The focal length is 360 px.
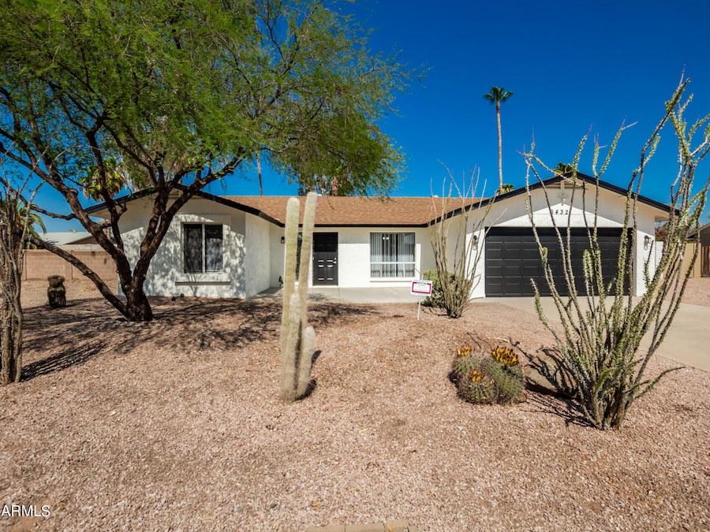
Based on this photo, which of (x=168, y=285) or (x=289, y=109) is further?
(x=168, y=285)

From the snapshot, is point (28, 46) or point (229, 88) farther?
point (229, 88)

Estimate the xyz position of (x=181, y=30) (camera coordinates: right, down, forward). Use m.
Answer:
(-2.72, -3.72, 5.77)

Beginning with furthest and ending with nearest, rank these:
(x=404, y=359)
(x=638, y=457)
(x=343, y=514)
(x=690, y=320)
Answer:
(x=690, y=320) > (x=404, y=359) > (x=638, y=457) > (x=343, y=514)

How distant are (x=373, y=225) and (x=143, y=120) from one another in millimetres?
10278

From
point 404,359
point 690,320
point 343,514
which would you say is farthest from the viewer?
point 690,320

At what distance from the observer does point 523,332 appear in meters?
6.93

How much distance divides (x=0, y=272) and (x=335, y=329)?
485 centimetres

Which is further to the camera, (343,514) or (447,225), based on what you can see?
(447,225)

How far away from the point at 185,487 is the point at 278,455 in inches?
28.8

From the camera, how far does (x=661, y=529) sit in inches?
87.7

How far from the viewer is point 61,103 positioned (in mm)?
6521

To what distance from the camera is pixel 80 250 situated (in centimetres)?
2594

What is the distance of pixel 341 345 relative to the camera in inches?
232

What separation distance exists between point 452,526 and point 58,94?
806 cm

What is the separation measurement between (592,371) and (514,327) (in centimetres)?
422

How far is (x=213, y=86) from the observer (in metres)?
6.14

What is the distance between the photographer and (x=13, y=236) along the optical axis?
15.0 ft

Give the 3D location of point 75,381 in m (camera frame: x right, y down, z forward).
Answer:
(-3.53, 1.46, 4.67)

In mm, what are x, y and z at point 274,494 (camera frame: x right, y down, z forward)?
(-589, 1684, 2666)

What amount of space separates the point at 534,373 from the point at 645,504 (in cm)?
194

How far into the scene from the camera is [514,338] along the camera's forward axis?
20.5ft

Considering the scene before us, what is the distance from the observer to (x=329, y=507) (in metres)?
2.53
